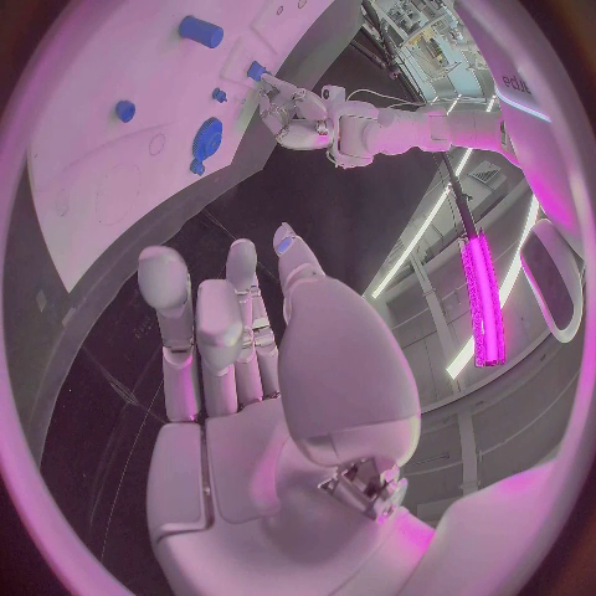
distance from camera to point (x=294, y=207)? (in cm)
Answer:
About 101.2 centimeters.
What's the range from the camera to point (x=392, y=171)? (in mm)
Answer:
About 988 millimeters.
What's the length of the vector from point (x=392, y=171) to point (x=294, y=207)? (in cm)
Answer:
About 79.5 centimeters.
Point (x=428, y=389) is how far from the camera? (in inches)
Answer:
About 77.4 inches.
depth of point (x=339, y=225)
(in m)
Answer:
About 1.103 meters.
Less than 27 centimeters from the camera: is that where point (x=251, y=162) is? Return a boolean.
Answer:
False
